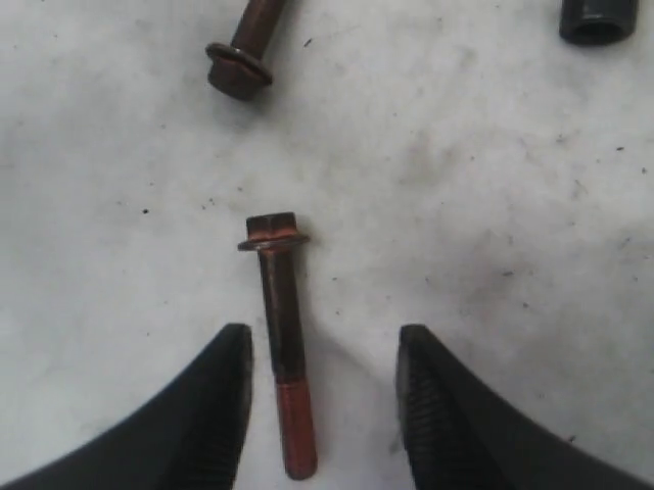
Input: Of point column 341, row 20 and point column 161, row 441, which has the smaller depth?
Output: point column 161, row 441
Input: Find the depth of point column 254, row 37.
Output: 14.6cm
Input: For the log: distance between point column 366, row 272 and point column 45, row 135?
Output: 11.4cm
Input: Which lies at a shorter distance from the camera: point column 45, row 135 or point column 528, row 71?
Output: point column 528, row 71
